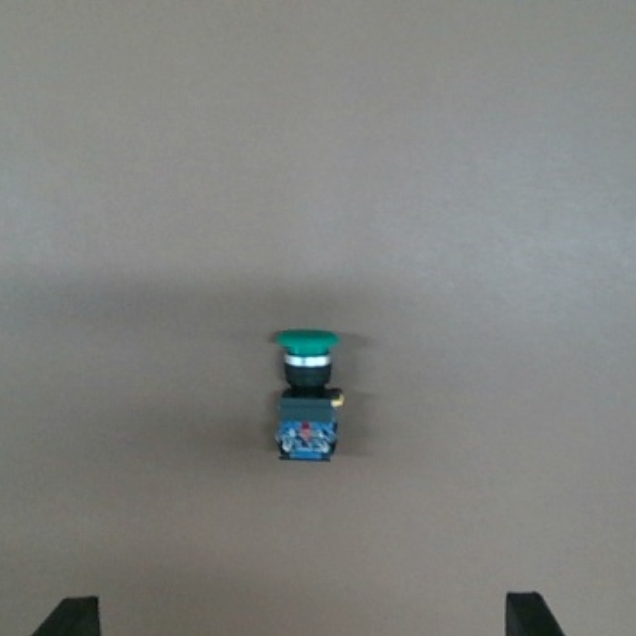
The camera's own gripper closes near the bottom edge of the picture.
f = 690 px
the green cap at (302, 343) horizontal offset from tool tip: 1.4 centimeters left
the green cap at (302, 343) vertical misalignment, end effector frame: 3.8 centimeters up
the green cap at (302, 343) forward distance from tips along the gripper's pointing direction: 25.3 centimeters
